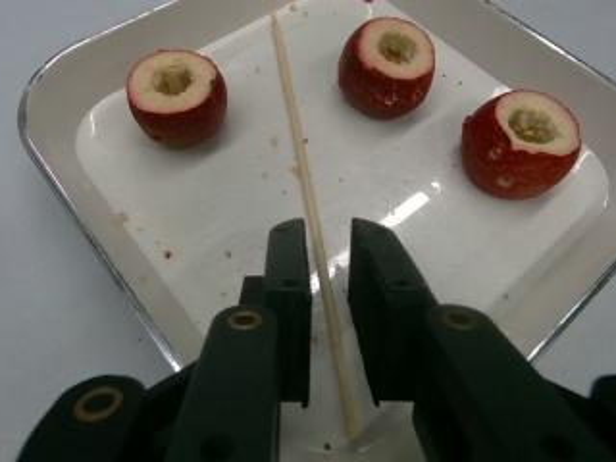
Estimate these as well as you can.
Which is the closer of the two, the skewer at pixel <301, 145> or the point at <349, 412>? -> The point at <349, 412>
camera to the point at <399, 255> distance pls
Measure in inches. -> ~3.2 inches
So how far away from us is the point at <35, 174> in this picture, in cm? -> ~12.6 centimetres
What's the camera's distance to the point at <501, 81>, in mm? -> ~154 millimetres
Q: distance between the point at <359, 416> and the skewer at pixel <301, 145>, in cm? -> ~8.1 centimetres
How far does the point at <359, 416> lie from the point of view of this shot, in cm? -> ~10.0 centimetres
